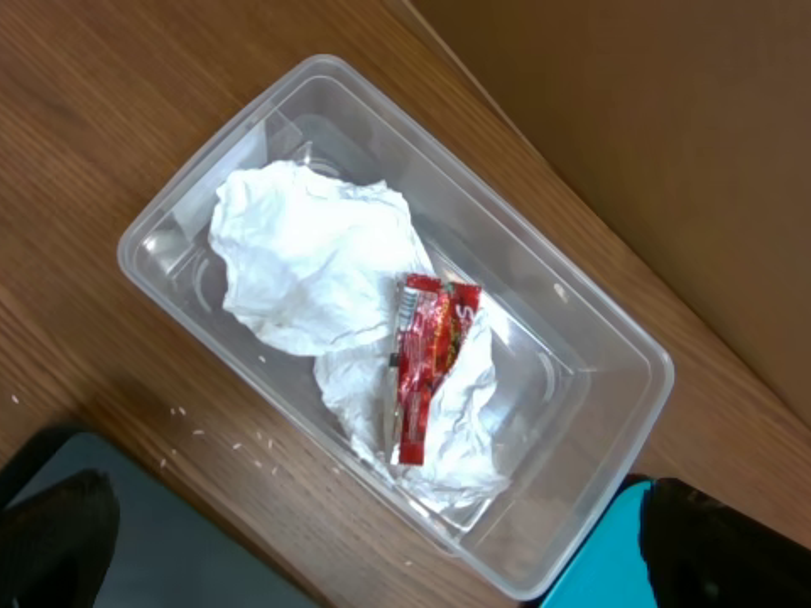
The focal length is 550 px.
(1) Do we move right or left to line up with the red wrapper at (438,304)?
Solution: right
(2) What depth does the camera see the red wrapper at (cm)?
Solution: 39.8 cm
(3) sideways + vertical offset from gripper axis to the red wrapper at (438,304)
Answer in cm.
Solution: right 4.0 cm, then down 10.3 cm
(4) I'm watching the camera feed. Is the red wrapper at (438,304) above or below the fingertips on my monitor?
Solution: above
